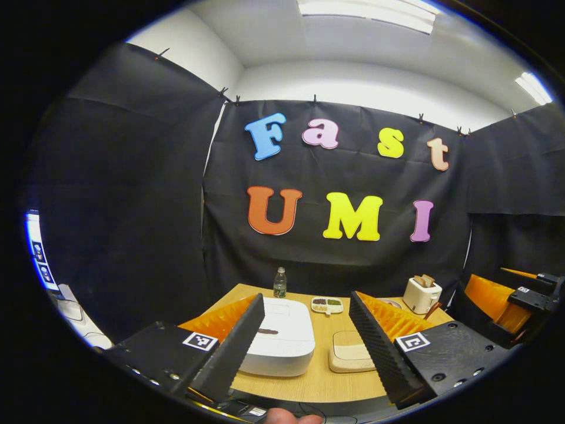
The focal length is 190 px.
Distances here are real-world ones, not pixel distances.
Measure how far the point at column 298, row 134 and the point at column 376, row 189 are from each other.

Somewhere around 0.586 metres.

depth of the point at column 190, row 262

0.939 metres from the camera.

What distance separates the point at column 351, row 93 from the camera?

1.023 metres.

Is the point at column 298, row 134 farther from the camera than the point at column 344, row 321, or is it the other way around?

The point at column 298, row 134 sits farther back.

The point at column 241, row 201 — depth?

It's 1.050 metres away.

